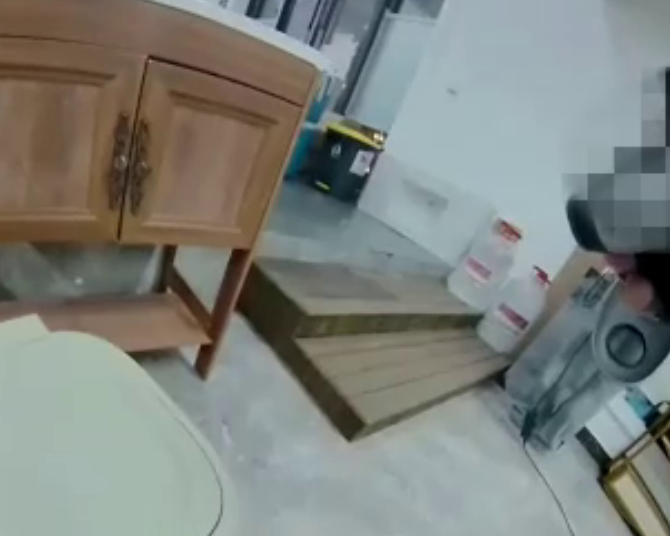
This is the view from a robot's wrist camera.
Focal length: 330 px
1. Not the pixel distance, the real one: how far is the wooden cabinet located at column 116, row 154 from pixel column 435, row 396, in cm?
119.3
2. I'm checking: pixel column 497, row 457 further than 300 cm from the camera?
No
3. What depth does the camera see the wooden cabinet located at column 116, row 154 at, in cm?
42.6
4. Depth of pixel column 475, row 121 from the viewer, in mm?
2705
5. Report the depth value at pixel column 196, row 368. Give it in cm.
82.3
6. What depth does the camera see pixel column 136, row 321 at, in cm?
70.7
